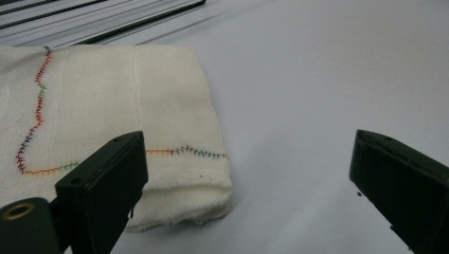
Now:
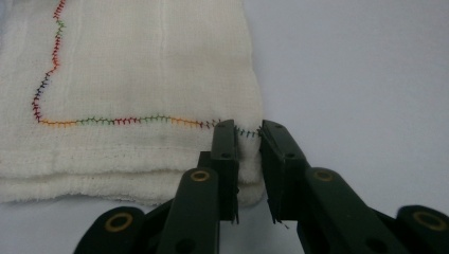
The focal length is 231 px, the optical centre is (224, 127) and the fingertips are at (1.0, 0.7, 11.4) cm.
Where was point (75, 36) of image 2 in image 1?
[57, 95]
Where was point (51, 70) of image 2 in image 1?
[35, 126]
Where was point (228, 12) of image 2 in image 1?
[188, 65]
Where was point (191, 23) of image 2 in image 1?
[158, 77]
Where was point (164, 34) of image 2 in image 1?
[137, 86]
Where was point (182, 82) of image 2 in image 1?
[155, 121]
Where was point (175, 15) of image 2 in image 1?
[144, 71]
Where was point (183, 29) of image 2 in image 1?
[153, 81]
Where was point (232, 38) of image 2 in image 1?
[194, 85]
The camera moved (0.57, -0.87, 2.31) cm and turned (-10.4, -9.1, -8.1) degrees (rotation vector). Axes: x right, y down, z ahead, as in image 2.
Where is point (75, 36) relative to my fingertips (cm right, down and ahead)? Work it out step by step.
Same point in image 1: (57, 95)
Lens distortion: small
With the camera's turn undone = (57, 95) rotated by (10.4, 9.1, 8.1) degrees = (110, 36)
Disparity in x = 110 − 75 = 35 px
Pixels from centre = 110 − 224 = -114 px
Depth = (focal length × move right − pixels from centre × move ahead) / disparity = (231 × 0.57 − (-114) × 2.31) / 35 = (131.67 − (-263.34)) / 35 = 395.01 / 35 = 11.3 cm
Right of the camera = (x − centre x) × depth / focal length = (75 − 224) × 11.3 / 231 = -7.3 cm
Down from the camera = (y − centre y) × depth / focal length = (36 − 127) × 11.3 / 231 = -4.5 cm
Offset = (right, down, depth) − fingertips = (-7.3, -4.5, 11.3) − (1.0, 0.7, 11.4) = (-8.3, -5.2, -0.1) cm
Is that point where the fingertips would close? no
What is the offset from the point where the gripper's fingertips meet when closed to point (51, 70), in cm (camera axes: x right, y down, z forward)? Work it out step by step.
Same point in image 1: (35, 126)
Lens distortion: small
With the camera's turn undone = (35, 126) rotated by (10.4, 9.1, 8.1) degrees = (90, 64)
Disparity in x = 90 − 51 = 39 px
Pixels from centre = 90 − 224 = -134 px
Depth = (focal length × move right − pixels from centre × move ahead) / disparity = (231 × 0.57 − (-134) × 2.31) / 39 = (131.67 − (-309.54)) / 39 = 441.21 / 39 = 11.3 cm
Right of the camera = (x − centre x) × depth / focal length = (51 − 224) × 11.3 / 231 = -8.5 cm
Down from the camera = (y − centre y) × depth / focal length = (70 − 127) × 11.3 / 231 = -2.8 cm
Offset = (right, down, depth) − fingertips = (-8.5, -2.8, 11.3) − (1.0, 0.7, 11.4) = (-9.5, -3.5, -0.1) cm
Is that point where the fingertips would close? no
